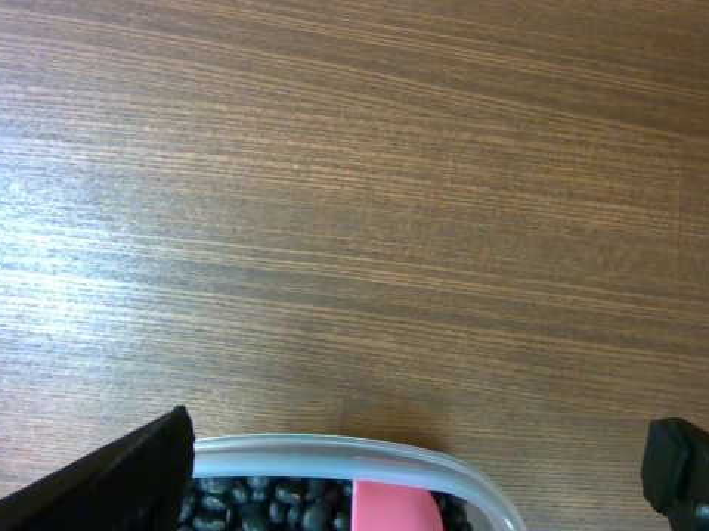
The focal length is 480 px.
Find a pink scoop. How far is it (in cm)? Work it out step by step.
Pixel: (393, 508)
Endpoints: (353, 505), (435, 505)
Size in the image = 435 - 353 = 82 px
Real size ≈ 3.0 cm
Distance = focal length × real size / size in the image = 480 × 3.0 / 82 = 17.6 cm
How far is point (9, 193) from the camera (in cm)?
23.5
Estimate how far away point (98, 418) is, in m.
0.23
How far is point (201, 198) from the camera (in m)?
0.24
